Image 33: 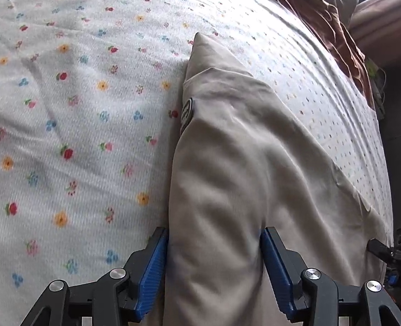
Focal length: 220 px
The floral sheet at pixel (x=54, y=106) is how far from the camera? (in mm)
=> 106
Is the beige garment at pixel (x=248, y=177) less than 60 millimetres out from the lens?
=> no
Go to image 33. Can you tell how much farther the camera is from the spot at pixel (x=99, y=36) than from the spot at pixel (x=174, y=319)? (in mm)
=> 45
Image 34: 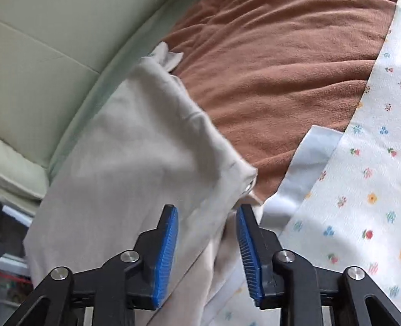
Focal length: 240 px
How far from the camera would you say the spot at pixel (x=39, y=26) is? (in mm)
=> 313
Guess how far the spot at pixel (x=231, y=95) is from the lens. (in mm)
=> 186
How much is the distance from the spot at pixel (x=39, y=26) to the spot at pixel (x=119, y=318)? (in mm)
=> 482
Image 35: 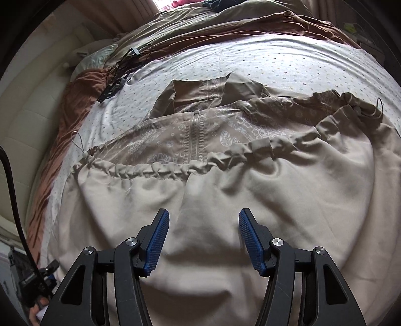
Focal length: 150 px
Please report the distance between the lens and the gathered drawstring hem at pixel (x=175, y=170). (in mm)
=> 189
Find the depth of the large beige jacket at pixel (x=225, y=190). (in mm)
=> 152
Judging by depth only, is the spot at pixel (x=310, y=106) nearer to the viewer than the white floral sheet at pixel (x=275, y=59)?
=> yes
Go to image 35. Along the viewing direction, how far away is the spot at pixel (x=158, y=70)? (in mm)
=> 430
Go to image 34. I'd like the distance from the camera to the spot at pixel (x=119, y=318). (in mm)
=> 50
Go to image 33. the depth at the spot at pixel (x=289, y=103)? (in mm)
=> 240
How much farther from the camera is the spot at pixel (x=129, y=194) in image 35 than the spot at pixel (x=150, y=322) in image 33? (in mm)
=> 100
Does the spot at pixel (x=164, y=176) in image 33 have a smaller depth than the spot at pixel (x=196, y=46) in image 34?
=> yes
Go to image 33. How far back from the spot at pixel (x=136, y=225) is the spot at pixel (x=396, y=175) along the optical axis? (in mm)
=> 881
